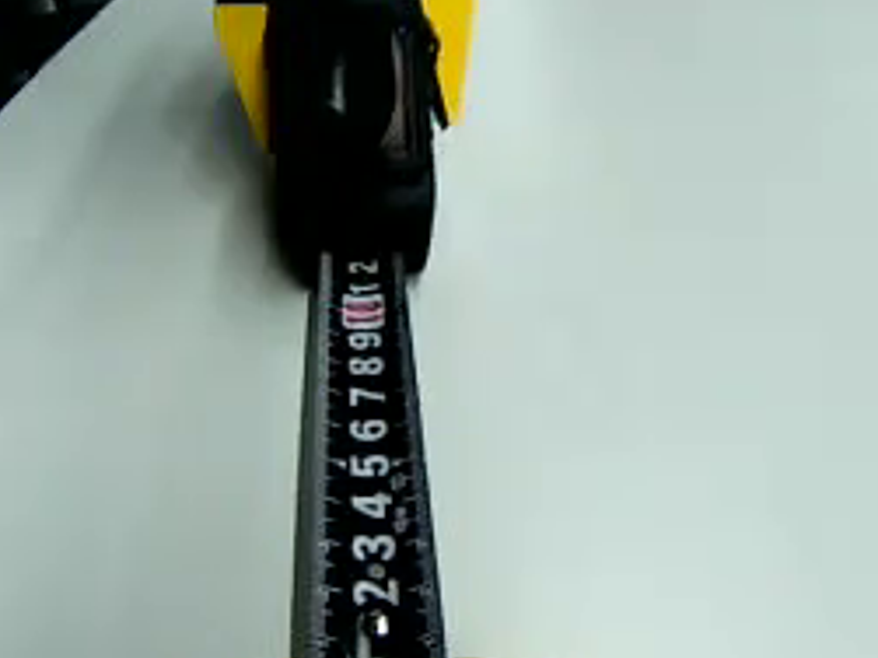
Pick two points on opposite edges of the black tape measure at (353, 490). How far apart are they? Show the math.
True size ~ 2.4 cm
Opposite edges: (307, 492), (426, 488)
Size in the image = sqrt((426 - 307)**2 + (492 - 488)**2) = 119 px
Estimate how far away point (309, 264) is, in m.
0.213
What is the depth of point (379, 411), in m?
0.164
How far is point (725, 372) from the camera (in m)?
0.181
